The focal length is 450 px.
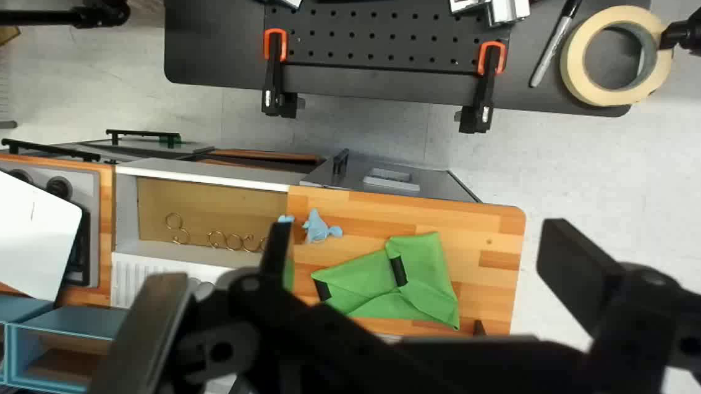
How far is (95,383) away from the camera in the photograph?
0.269 ft

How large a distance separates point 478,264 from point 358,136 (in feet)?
2.32

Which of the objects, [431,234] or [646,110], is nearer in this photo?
[431,234]

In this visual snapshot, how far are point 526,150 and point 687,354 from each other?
1.28 m

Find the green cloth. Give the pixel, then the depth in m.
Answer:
(421,277), 0.771 m

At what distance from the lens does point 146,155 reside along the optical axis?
1092 millimetres

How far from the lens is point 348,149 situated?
138.5cm

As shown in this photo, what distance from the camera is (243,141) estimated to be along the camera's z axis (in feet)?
4.76

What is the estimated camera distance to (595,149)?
1283 mm

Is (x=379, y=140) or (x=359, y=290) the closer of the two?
(x=359, y=290)

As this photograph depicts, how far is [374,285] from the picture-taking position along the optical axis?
792 mm

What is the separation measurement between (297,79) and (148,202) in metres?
0.43

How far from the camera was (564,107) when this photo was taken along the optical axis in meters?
0.72

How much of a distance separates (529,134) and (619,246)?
1.367ft

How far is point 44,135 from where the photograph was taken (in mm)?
1533

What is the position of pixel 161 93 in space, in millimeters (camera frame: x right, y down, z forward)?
(-612, -336, 1459)

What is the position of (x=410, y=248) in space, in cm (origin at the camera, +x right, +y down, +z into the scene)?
(10.1, 8.7, 77.2)

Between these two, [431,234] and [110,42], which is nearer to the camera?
[431,234]
